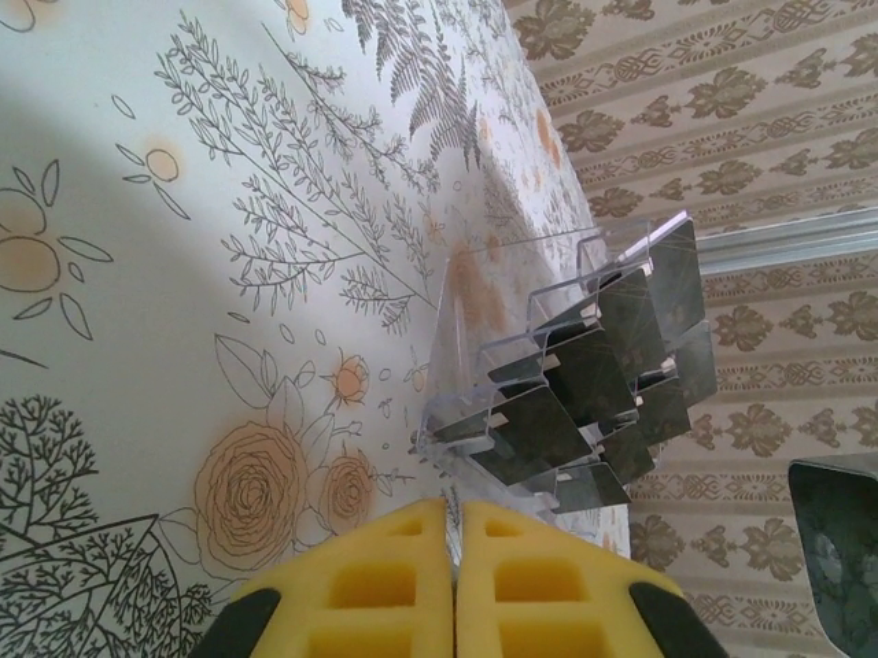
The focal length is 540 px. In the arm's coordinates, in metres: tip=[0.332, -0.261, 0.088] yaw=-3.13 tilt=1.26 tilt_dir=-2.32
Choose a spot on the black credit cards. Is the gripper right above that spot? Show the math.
Black credit cards: pixel (549, 425)
Spot straight below the gripper: (174, 521)
Offset right in the picture ~ 0.154 m
Offset up in the picture ~ 0.036 m
Picture right, in the arm's axes = (cos(yaw), sin(yaw)) = (cos(-3.13), sin(-3.13)) = (-1.000, -0.012)
Picture up, in the arm's axes = (-sin(yaw), cos(yaw)) = (0.012, -1.000)
Move = offset right * picture right + offset up * picture up = 0.154 * (-1.000, -0.012) + 0.036 * (0.012, -1.000) = (-0.154, -0.038) m
Goal = tip + move = (0.332, -0.261) + (-0.154, -0.038) = (0.178, -0.299) m
Length of the move = sqrt((-0.154)**2 + (-0.038)**2) = 0.159 m
Lined up (within 0.02 m)? 0.159 >= 0.02, so no
